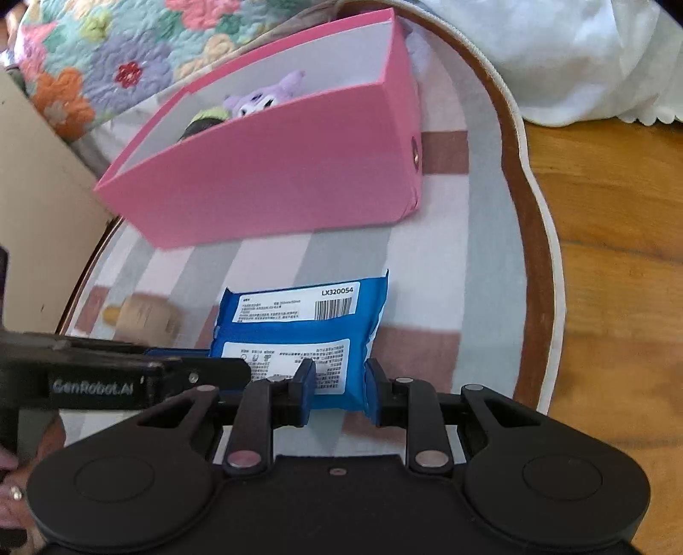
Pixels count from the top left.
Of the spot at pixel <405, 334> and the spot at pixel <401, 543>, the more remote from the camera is the spot at pixel <405, 334>.
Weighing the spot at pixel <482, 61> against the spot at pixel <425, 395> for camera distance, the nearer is the spot at pixel <425, 395>.
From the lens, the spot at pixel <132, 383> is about 10.6 cm away.
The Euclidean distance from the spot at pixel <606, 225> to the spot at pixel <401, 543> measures 24.1 cm.
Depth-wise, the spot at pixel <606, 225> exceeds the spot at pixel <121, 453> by 11.3 cm.
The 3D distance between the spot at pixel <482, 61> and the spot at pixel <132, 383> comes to 32.9 cm.
